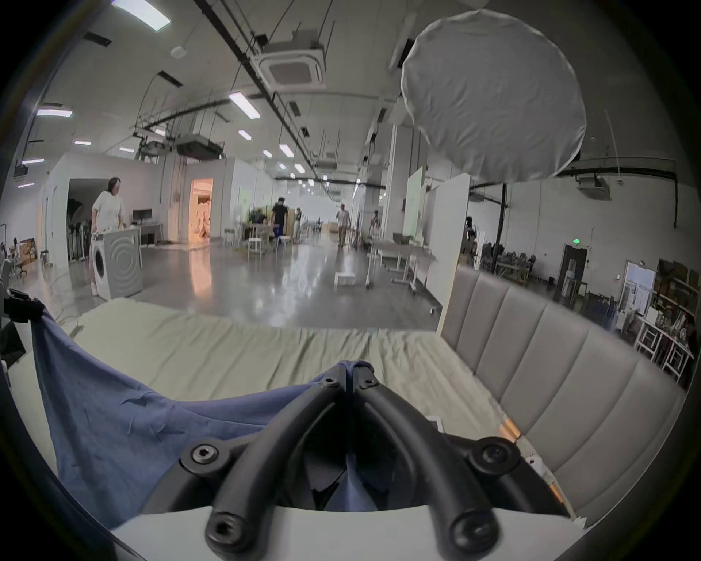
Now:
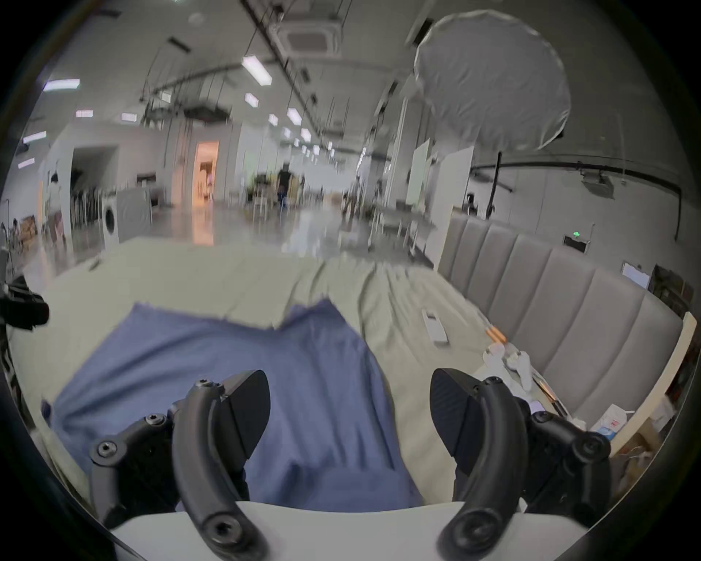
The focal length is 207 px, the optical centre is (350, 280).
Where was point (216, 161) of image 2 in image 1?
[212, 197]
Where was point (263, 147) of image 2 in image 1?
[258, 181]
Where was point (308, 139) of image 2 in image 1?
[302, 172]
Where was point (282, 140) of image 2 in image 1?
[276, 173]
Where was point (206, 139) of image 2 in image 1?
[200, 176]
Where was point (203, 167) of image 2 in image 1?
[201, 200]
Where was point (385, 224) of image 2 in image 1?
[384, 255]
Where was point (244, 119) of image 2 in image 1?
[237, 155]
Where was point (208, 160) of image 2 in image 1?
[205, 194]
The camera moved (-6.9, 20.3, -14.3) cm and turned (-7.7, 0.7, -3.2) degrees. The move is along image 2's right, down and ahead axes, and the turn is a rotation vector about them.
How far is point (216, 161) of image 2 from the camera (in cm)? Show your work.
In image 1: (212, 197)
Lens distortion: too large to triangulate
Estimated depth ≈ 530.6 cm
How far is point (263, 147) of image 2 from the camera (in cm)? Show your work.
In image 1: (258, 181)
Lens distortion: too large to triangulate
Estimated depth ≈ 606.2 cm
